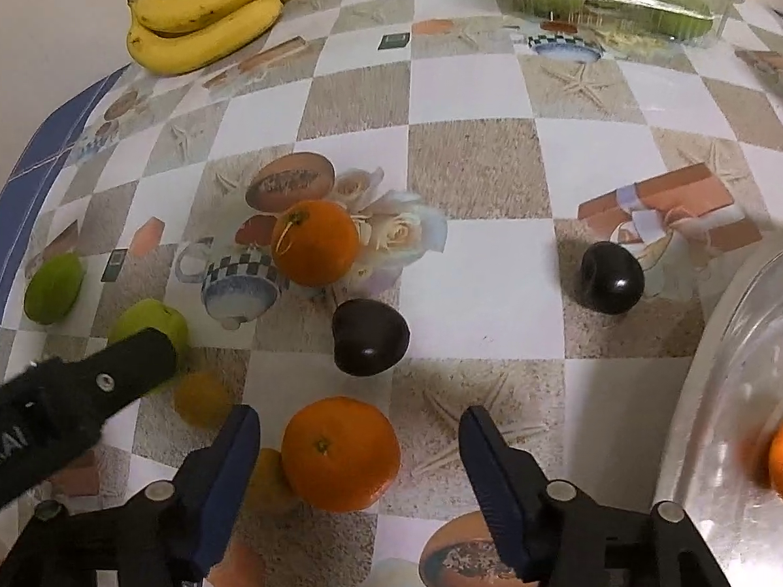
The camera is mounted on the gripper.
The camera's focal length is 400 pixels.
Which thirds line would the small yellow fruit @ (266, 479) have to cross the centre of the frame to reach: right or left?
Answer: right
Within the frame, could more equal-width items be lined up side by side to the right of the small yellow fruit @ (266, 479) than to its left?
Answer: yes
